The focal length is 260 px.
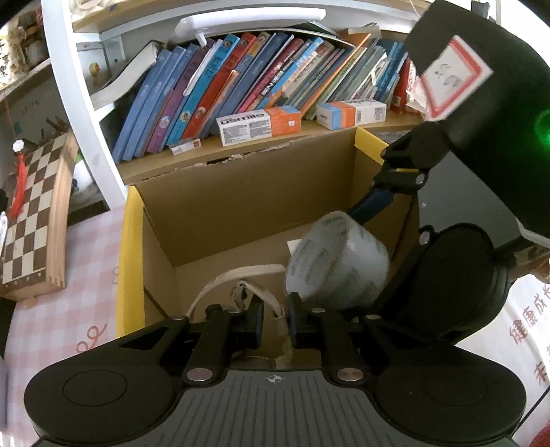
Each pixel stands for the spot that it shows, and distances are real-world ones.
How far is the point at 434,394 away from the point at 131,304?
144mm

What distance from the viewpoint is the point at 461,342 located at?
186 millimetres

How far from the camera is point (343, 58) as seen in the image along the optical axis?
400 mm

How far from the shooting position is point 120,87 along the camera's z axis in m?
0.296

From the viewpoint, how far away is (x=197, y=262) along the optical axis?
0.286 metres

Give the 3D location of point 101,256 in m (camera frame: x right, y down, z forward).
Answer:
(-0.248, 0.028, 0.304)

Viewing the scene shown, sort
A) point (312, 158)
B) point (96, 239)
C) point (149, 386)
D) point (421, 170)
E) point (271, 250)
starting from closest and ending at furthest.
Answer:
point (149, 386), point (421, 170), point (312, 158), point (271, 250), point (96, 239)

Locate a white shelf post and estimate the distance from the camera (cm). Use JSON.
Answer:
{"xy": [79, 103], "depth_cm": 25.3}

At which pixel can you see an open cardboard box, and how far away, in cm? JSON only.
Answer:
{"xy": [241, 213], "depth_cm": 26.5}

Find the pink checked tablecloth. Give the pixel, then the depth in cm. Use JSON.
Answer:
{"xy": [86, 275], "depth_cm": 28.0}

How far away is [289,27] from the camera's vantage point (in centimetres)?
34.7

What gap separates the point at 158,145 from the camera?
42.2 cm

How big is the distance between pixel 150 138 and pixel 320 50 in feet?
1.181

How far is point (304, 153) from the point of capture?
0.243 meters

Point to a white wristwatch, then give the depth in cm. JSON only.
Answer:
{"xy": [241, 275], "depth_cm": 14.5}

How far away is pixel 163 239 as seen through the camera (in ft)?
0.815

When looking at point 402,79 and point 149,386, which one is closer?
point 149,386

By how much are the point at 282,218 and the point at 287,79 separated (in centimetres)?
29.6

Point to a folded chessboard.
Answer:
[31, 213]

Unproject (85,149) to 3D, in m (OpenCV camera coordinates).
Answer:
(-0.297, -0.137, 0.300)

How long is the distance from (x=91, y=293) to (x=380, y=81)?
0.650 meters

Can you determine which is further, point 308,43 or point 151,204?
point 308,43
